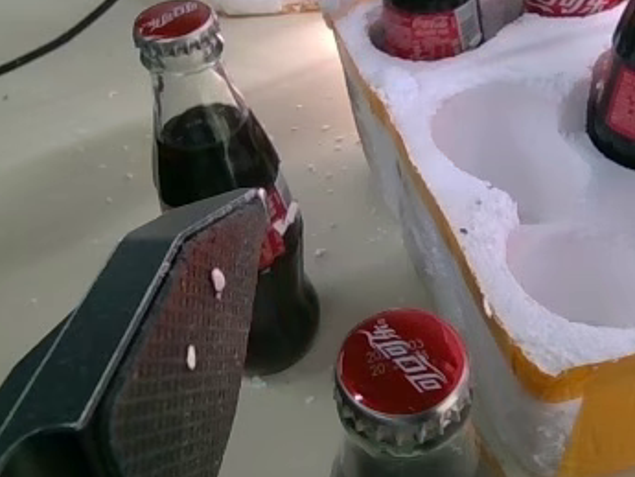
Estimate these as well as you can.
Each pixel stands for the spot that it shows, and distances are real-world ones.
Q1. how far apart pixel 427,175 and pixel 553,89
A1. ~93mm

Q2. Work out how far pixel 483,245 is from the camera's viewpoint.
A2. ~256mm

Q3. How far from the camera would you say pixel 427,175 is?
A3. ~285mm

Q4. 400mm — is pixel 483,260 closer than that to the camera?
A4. yes

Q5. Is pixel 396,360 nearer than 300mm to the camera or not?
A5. yes

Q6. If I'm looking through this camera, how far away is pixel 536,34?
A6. ~344mm

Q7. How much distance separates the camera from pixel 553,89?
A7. ~330mm

